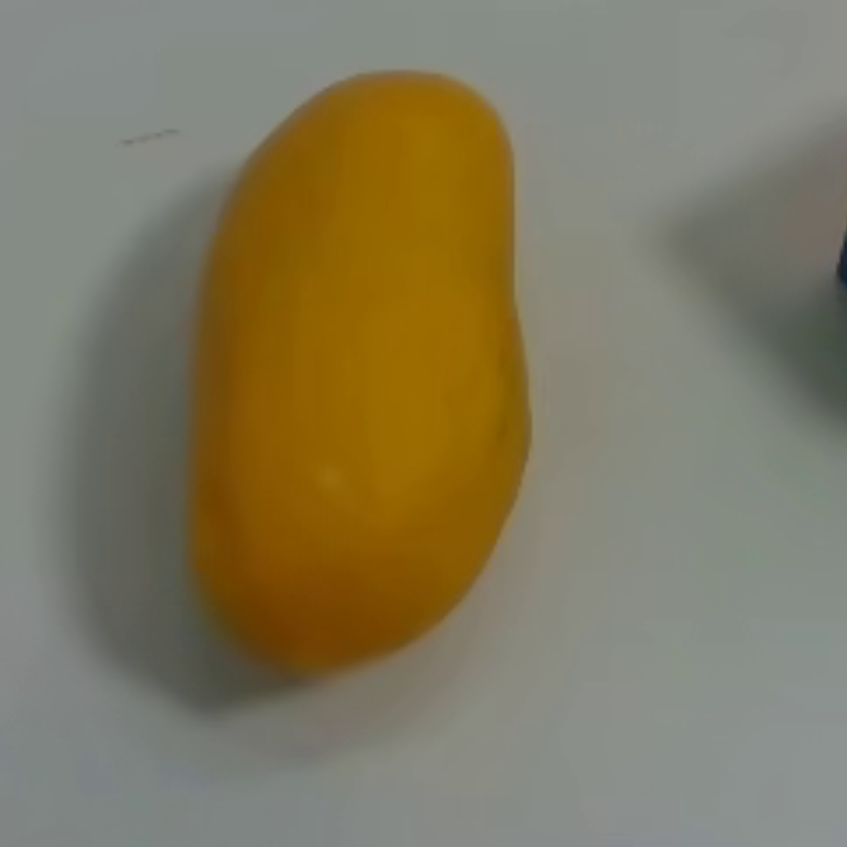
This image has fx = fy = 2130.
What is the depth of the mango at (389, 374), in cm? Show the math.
Actual size ≈ 5.0 cm
Edge pixels: (194, 374), (523, 374)
Apparent size = 523 − 194 = 329 px
Depth = focal length × actual size ÷ apparent size = 2130 × 5.0 ÷ 329 = 32.4 cm
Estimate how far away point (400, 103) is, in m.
0.34
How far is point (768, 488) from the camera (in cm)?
34.6
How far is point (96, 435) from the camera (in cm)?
35.6
